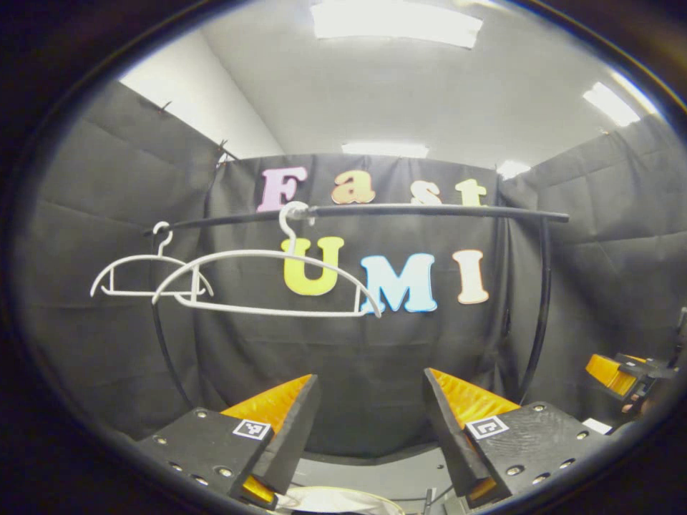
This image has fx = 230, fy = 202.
Work out how far the spot at pixel 471,374 is from the camera's viewpoint.
A. 665 millimetres
B. 991 millimetres
-> B
Give the 3D distance separating the spot at pixel 226,237 and the spot at pixel 243,284.
A. 95 millimetres
B. 321 millimetres
C. 175 millimetres
D. 588 millimetres
-> B
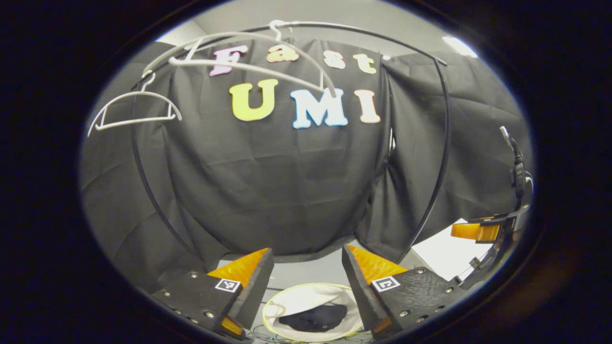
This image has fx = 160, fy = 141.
Work out how far the spot at pixel 367,239 is from the camera's viewpoint.
A. 186 millimetres
B. 1201 millimetres
C. 346 millimetres
D. 645 millimetres
-> B
Give the 3D distance separating the spot at pixel 367,239 and the spot at pixel 384,251.
A. 226 millimetres
B. 2049 millimetres
C. 983 millimetres
D. 472 millimetres
-> A
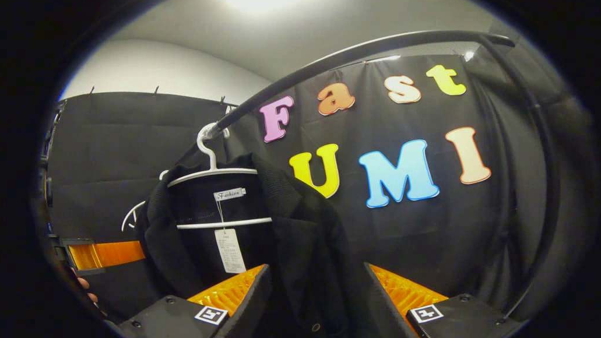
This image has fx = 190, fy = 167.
Work out how far the spot at pixel 277,112 is from the camera's viewpoint.
A. 2703 millimetres
B. 4118 millimetres
C. 1774 millimetres
D. 1164 millimetres
-> D
Give the 3D distance separating the spot at pixel 301,120 and the spot at pixel 351,121.
A. 172 millimetres
B. 957 millimetres
C. 304 millimetres
D. 540 millimetres
-> C
